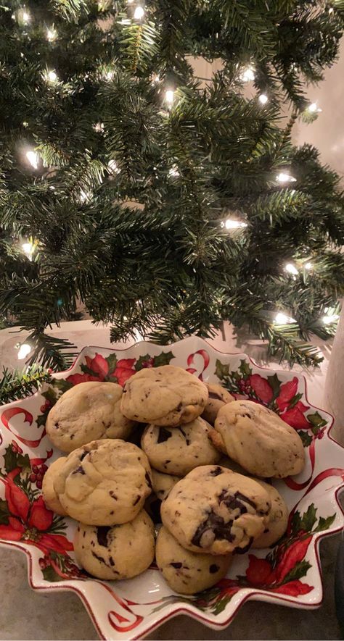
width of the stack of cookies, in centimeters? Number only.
15.0
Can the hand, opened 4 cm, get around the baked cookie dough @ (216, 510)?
no
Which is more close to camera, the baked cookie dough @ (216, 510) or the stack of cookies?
baked cookie dough
